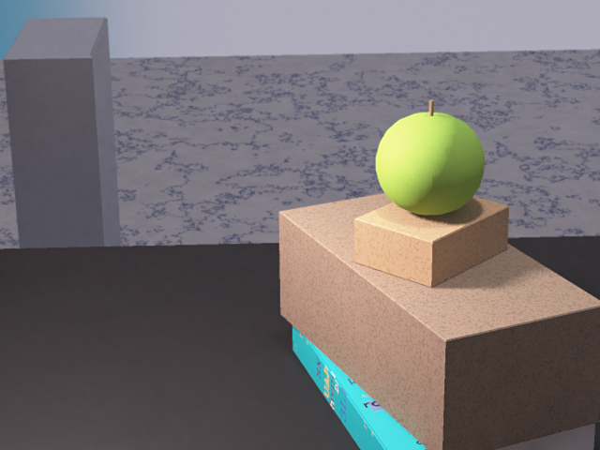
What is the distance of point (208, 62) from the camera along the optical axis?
16.063 ft

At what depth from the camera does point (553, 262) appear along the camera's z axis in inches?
47.85

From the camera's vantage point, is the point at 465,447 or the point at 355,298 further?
the point at 355,298

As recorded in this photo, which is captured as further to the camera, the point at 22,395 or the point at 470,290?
the point at 22,395

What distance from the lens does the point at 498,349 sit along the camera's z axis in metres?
0.853

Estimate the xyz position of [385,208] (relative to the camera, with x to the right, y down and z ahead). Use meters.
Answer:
(0.056, -0.011, 0.946)

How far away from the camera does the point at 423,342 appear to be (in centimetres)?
86.0

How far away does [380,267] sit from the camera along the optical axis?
0.927 m

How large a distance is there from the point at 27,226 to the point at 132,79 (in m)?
2.642

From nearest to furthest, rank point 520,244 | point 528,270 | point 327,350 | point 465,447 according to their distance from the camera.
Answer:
point 465,447, point 528,270, point 327,350, point 520,244

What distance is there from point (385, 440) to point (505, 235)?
0.164 m

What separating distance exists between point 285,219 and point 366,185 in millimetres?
2721

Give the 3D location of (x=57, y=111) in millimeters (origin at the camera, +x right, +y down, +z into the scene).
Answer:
(-345, -162, 2051)

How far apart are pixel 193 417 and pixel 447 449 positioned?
0.194 metres

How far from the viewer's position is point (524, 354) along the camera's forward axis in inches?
33.97

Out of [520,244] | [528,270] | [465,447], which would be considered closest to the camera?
[465,447]

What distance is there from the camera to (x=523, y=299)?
0.886 m

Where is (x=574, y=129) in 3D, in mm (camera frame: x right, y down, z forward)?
(791, -274, 4156)

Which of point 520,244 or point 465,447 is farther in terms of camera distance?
point 520,244

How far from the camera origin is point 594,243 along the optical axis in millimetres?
1253

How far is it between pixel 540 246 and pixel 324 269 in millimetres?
334

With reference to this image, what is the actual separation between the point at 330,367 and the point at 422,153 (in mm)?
175

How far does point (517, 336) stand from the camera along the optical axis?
855 mm
